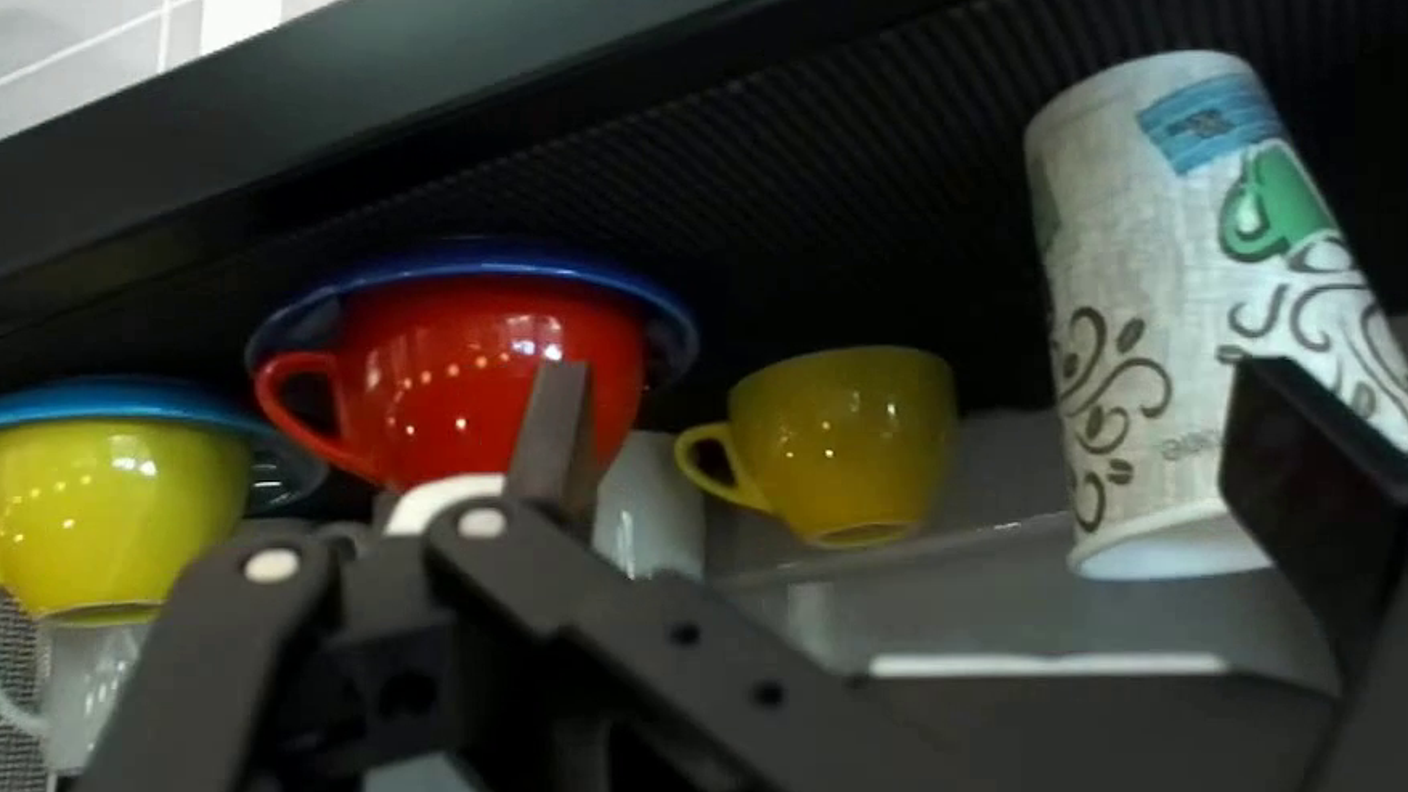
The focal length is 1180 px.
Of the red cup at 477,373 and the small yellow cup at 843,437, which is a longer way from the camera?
the small yellow cup
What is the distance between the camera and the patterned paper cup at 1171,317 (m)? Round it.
about 0.25 meters
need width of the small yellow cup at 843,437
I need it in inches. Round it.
about 3 inches
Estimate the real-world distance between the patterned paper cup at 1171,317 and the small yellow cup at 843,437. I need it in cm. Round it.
about 20 centimeters
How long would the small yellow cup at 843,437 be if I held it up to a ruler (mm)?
about 112 millimeters
